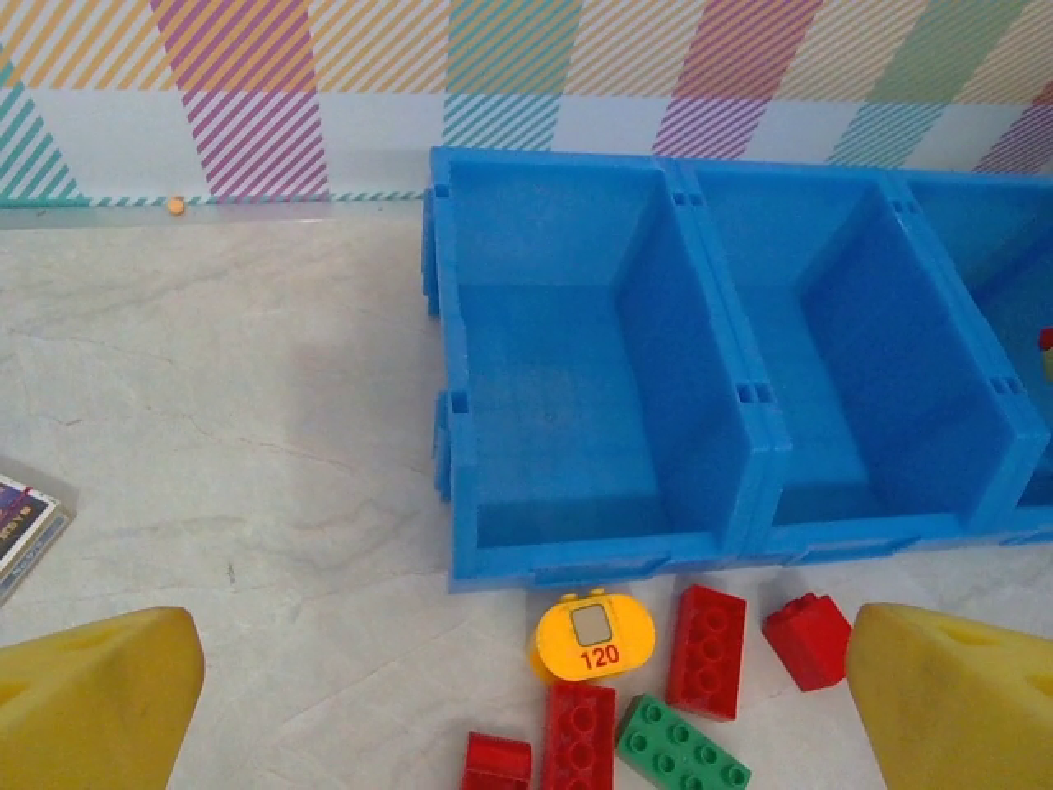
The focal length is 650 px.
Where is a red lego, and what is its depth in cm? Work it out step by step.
Location: (711, 618)
Endpoints: (699, 713), (717, 591)
Apparent size = sqrt((717 - 699)^2 + (713 - 591)^2) = 123 px
Real size ≈ 6.5 cm
Depth = focal length * real size / apparent size = 650 * 6.5 / 123 = 34.3 cm
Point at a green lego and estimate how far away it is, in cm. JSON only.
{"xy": [660, 744], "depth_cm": 32.2}
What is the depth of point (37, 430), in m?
0.372
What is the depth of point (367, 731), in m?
0.322
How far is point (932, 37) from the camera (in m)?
0.493
